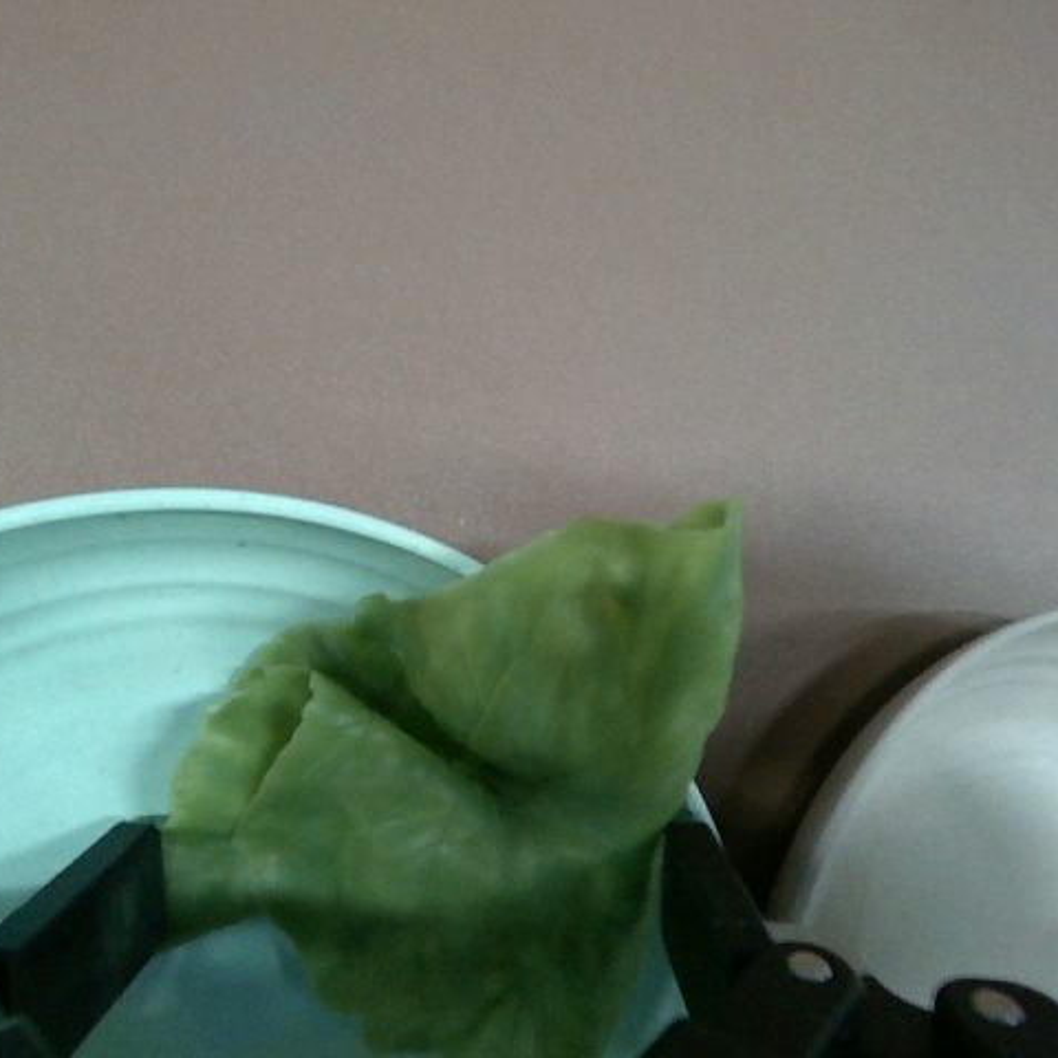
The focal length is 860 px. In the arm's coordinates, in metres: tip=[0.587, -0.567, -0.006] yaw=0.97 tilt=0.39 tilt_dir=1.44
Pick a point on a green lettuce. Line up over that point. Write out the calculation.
Green lettuce: pixel (472, 805)
Where the gripper would land: (414, 861)
Error right in the image ≈ 0.002 m
Error up in the image ≈ 0.016 m
Image right, in the arm's axes = (cos(yaw), sin(yaw)) = (cos(0.97), sin(0.97)) = (0.565, 0.825)
Image up, in the arm's axes = (-sin(yaw), cos(yaw)) = (-0.825, 0.565)
Move = error right · image right + error up · image up = 0.002 · (0.565, 0.825) + 0.016 · (-0.825, 0.565) = (-0.012, 0.011) m
New position = tip + move = (0.587, -0.567) + (-0.012, 0.011) = (0.575, -0.556) m
Length of the move = √((-0.012)² + 0.011²) = 0.016 m
Lined up before the move (within 0.02 m)? 0.016 < 0.02, so yes
